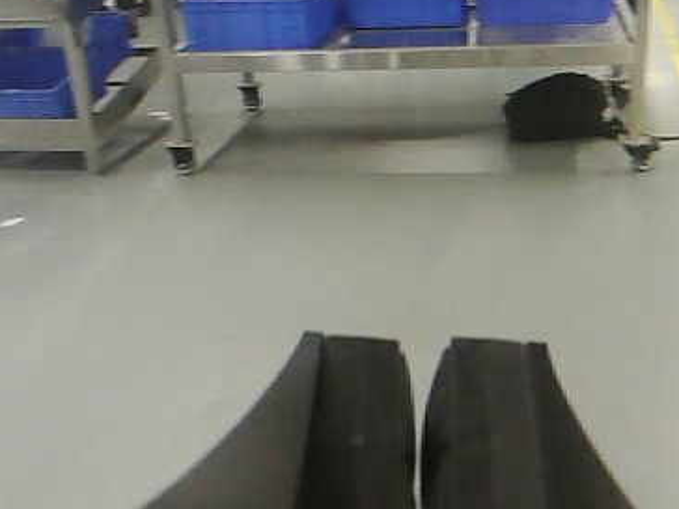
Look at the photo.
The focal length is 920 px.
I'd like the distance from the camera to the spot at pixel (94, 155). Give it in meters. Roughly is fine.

2.9

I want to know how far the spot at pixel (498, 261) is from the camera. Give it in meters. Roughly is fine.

2.2

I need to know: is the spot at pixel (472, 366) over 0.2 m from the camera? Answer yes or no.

no

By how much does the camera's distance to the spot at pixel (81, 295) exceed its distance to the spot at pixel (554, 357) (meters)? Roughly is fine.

0.4

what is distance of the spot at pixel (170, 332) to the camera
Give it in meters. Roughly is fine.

2.0

